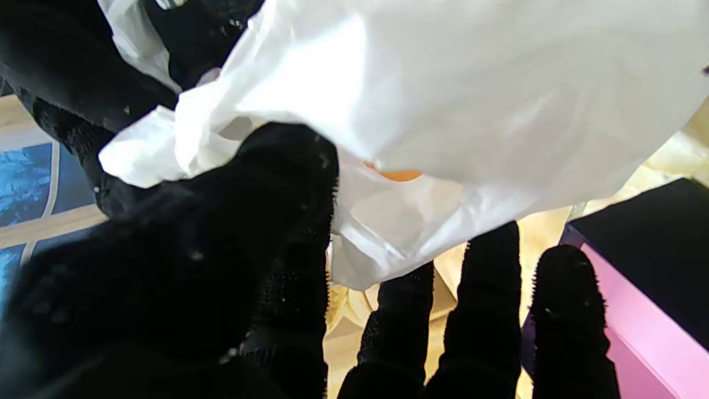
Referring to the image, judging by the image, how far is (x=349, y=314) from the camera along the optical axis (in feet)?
1.793

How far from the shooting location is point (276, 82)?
8.6cm

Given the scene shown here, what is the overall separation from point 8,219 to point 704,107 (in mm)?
923

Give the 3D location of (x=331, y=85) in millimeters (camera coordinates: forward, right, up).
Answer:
(82, -5, 23)

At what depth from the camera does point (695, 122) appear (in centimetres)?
19.0

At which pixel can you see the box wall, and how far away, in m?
(656, 384), 0.240 m

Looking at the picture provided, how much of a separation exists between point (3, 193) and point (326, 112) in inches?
36.27

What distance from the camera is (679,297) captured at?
0.147 meters

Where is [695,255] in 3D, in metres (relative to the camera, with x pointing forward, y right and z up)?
(0.162, 0.143, -0.024)

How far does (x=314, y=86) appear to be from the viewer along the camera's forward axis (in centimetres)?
8.3

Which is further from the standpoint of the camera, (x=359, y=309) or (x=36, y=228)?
(x=36, y=228)

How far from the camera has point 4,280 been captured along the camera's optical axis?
578mm

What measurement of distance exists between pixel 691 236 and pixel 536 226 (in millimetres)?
151

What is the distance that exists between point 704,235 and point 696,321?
51 mm

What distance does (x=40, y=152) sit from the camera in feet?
2.672

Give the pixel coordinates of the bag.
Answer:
[493,83]

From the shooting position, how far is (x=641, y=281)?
154 mm
